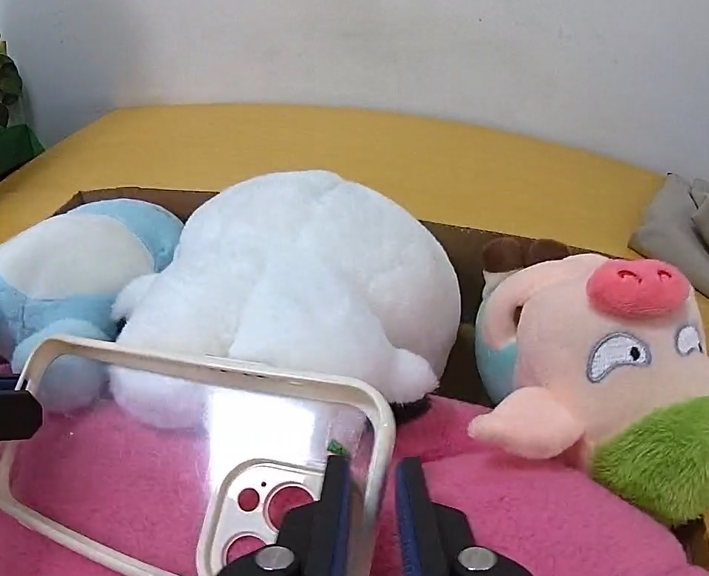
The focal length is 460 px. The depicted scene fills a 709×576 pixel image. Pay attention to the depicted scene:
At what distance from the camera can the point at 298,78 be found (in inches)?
30.05

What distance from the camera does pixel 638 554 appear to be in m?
0.097

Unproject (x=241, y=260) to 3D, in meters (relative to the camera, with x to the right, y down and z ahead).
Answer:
(-0.043, -0.011, 0.171)

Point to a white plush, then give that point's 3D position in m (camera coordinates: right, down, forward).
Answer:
(300, 283), at (-0.019, -0.002, 0.162)

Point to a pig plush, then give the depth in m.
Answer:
(612, 351), 0.146 m

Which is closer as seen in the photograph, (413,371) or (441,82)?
(413,371)

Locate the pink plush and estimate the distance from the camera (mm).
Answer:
[531,550], 109 mm

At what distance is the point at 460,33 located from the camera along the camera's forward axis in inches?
25.69

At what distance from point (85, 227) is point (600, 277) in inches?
10.09

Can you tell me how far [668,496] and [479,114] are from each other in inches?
28.40

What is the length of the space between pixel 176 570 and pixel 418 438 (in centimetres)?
10.5

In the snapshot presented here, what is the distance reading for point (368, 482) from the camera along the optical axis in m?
0.103

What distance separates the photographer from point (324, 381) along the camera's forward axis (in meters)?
0.118

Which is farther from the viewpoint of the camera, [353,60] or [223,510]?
[353,60]

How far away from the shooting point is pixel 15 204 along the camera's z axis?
1.725ft

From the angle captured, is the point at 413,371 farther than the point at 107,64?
No

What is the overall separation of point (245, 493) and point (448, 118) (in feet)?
2.474

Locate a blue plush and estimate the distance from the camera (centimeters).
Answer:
[55,291], 19.1 centimeters

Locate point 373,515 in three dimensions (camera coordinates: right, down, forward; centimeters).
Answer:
(0.4, 5.4, 10.0)

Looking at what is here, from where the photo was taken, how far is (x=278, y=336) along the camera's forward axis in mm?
146

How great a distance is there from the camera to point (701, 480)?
0.371 ft
